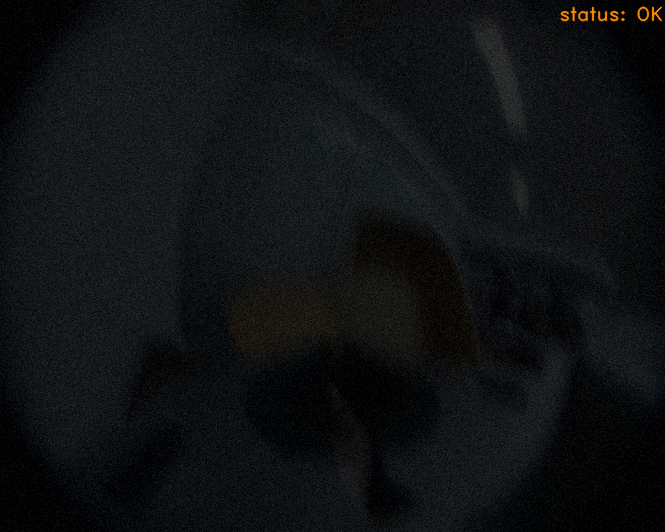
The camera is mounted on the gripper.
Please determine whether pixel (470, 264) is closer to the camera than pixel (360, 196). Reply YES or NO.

NO

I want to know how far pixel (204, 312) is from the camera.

92.8 centimetres

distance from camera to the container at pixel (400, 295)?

15.9 centimetres

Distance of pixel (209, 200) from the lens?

78.0 centimetres

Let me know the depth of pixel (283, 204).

102.9 centimetres

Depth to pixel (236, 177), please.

82.3 centimetres

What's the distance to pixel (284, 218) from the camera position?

106.4 centimetres

